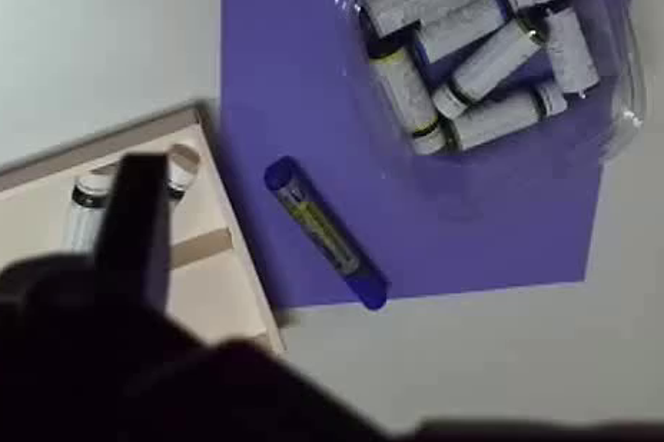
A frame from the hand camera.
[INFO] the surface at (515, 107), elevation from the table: 2cm
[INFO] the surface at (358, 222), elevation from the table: 0cm
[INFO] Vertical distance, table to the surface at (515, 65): 3cm
